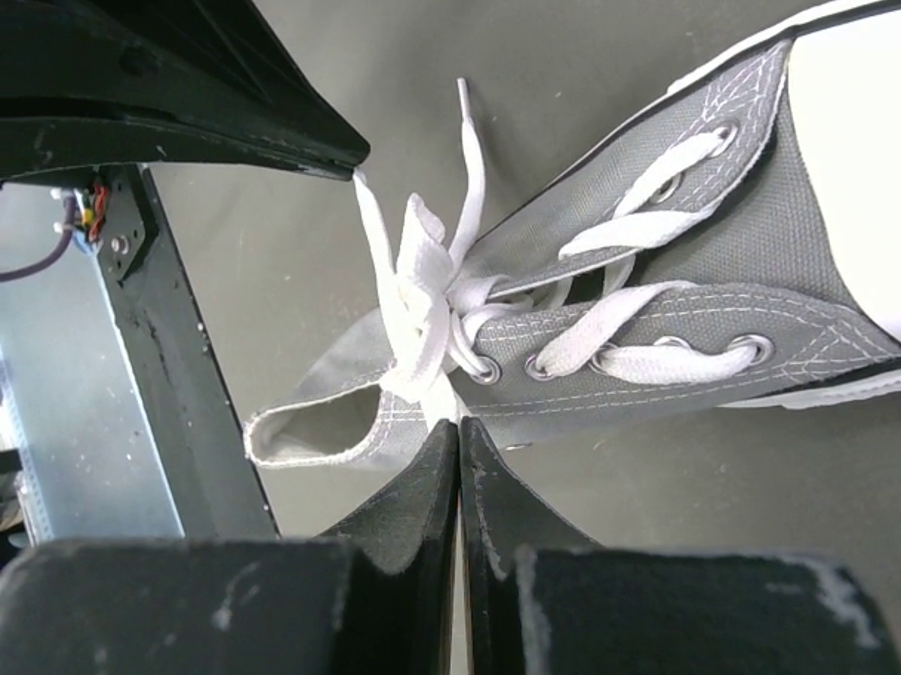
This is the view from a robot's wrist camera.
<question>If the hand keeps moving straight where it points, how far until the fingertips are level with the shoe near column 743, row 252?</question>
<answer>approx. 19 millimeters</answer>
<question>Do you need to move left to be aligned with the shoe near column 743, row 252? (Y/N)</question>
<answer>N</answer>
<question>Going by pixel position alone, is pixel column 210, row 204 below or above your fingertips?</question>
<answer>above</answer>
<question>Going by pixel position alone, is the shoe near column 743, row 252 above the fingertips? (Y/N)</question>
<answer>Y</answer>
